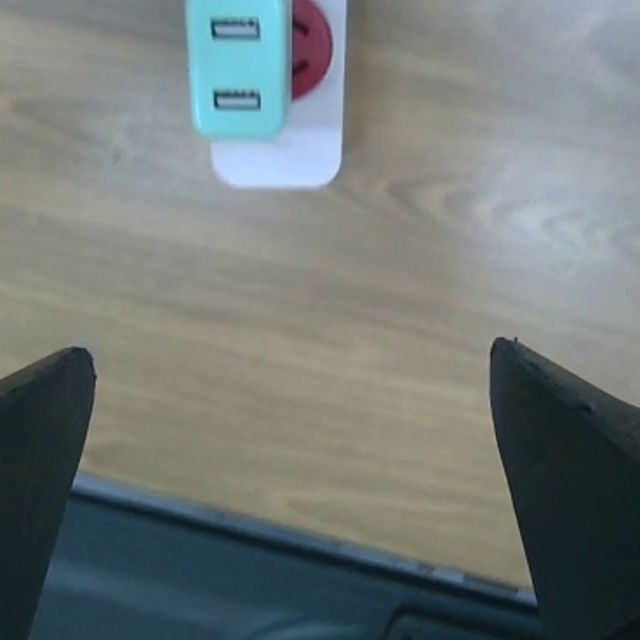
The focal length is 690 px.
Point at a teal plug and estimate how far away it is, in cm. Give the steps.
Position in the image: (237, 20)
Edge pixels: (188, 60), (291, 60)
Size in pixels = 291 - 188 = 103 px
Actual size ≈ 2.8 cm
Depth = focal length * actual size / size in pixels = 690 * 2.8 / 103 = 18.8 cm
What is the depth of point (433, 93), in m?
0.255
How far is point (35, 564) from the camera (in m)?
0.120
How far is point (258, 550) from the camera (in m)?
0.361
